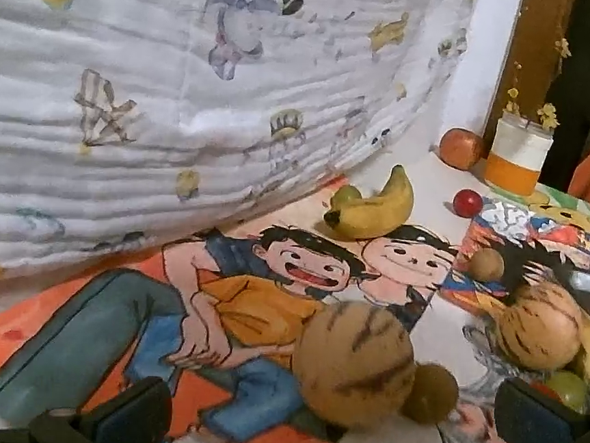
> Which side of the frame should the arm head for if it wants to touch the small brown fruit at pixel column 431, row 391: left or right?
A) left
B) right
B
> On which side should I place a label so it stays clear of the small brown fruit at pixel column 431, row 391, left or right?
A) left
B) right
A
